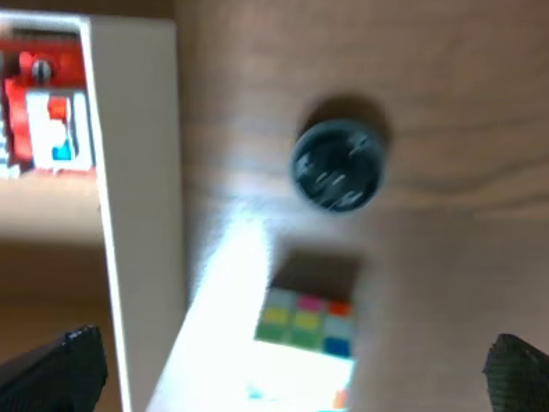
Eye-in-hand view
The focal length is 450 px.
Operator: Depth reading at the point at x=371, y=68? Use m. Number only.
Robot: 0.242
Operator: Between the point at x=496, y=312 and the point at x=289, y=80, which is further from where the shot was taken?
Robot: point at x=496, y=312
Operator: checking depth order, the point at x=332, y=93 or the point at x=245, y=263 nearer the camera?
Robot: point at x=332, y=93
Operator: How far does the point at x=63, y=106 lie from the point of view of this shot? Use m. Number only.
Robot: 0.182
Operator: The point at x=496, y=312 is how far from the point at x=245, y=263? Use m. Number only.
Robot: 0.167
